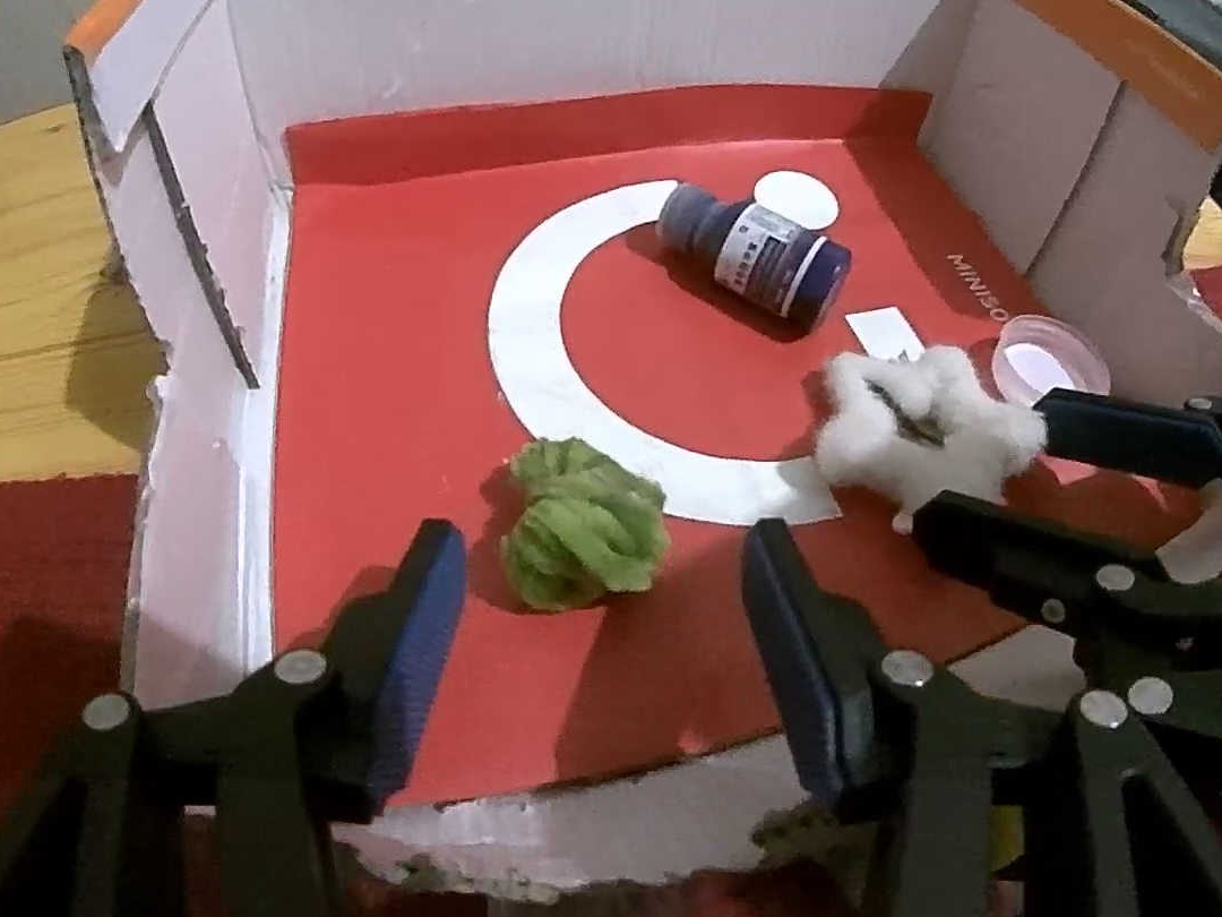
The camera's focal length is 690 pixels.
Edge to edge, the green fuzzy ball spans 2.9 cm.
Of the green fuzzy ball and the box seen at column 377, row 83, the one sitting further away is the box.
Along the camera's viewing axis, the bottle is 19.0 cm out.
